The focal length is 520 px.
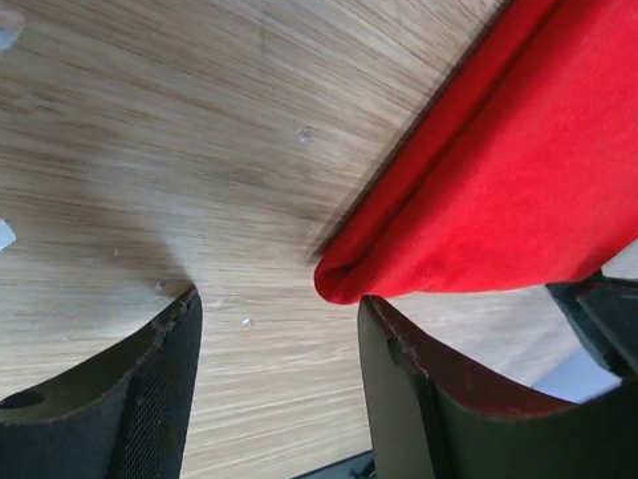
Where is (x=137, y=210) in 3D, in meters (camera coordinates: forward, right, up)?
(0.112, -0.040, 0.006)

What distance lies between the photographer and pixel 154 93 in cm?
9.4

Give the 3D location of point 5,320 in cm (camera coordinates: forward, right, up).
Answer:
(11.5, -7.1, -1.8)

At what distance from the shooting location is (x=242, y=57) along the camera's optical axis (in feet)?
0.322

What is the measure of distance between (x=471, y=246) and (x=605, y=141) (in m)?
0.060

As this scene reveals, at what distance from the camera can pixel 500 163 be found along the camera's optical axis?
156mm

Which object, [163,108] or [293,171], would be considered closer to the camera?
[163,108]

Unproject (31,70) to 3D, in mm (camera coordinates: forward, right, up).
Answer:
(79, -45, 26)

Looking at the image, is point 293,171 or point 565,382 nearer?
point 293,171

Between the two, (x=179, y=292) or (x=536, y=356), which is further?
(x=536, y=356)

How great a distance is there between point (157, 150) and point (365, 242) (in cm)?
7.8

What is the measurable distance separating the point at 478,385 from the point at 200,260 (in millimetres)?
80

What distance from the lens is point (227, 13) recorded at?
0.090 metres

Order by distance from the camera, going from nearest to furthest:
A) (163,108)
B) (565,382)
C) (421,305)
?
(163,108), (421,305), (565,382)

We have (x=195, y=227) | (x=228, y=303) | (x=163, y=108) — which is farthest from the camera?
(x=228, y=303)

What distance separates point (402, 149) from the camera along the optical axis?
0.149 metres

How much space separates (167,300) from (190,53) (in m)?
0.073

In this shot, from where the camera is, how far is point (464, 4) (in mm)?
120

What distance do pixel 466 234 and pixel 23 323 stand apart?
14.0 cm

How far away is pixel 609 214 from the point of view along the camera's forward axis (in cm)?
25.5

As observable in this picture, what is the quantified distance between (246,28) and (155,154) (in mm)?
31

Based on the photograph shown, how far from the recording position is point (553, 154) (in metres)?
0.175

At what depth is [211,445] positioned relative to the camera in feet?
0.802
